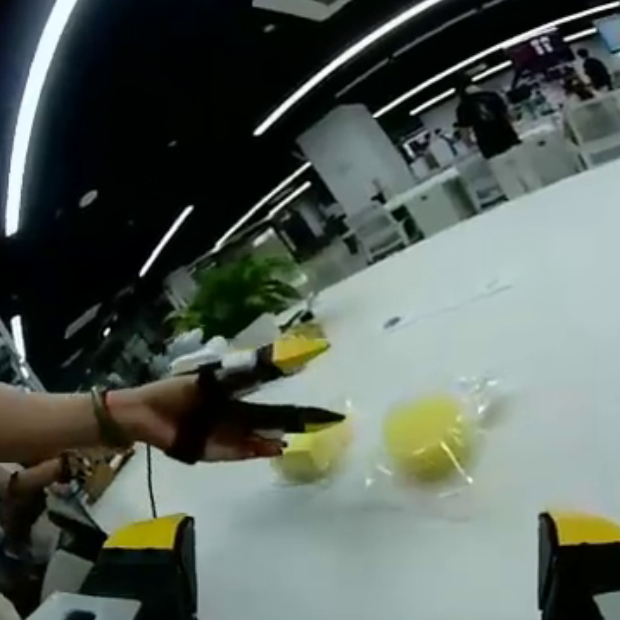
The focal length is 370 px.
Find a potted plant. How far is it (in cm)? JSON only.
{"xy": [246, 289], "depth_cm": 93.1}
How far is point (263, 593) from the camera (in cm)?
31.2
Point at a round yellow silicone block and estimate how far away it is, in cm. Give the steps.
Location: (429, 434)
Opposite edges: (391, 456), (468, 421)
Size in pixels = sqrt((468 - 391)^2 + (456 - 421)^2) = 85 px
Actual size: about 8.1 cm
Distance from the camera = focal length * actual size / size in pixels = 370 * 8.1 / 85 = 35.3 cm
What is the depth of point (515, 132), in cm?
225.9
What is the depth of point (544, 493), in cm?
24.1
